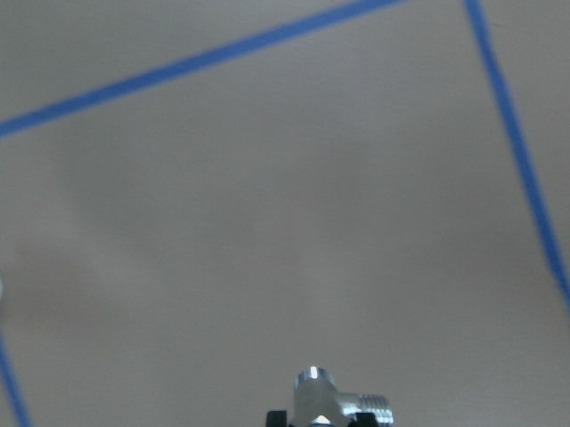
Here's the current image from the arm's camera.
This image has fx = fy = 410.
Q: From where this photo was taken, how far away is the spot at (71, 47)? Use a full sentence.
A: In camera coordinates, the spot at (71, 47) has a depth of 290 millimeters.
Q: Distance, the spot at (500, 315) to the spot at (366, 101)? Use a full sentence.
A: The direct distance between the spot at (500, 315) and the spot at (366, 101) works out to 174 millimeters.
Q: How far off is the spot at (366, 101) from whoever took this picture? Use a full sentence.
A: The spot at (366, 101) has a depth from the camera of 281 millimeters.
